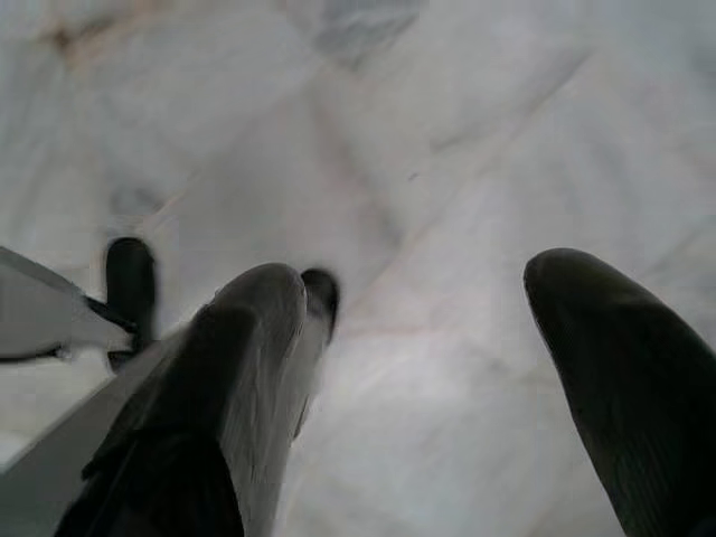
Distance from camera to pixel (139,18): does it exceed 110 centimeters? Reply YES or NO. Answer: NO
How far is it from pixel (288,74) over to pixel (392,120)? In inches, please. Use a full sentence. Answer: As the crow flies, pixel (288,74) to pixel (392,120) is 6.0 inches.
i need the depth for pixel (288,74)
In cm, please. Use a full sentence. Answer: Pixel (288,74) appears at a camera distance of 60.9 centimeters.
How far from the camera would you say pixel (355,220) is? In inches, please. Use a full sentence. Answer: Pixel (355,220) lies at roughly 24.8 inches from the camera.
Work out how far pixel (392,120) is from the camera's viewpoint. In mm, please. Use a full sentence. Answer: Pixel (392,120) sits 614 millimeters from the camera.
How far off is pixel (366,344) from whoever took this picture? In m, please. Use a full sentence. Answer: Looking through the camera, pixel (366,344) is about 0.650 meters away.
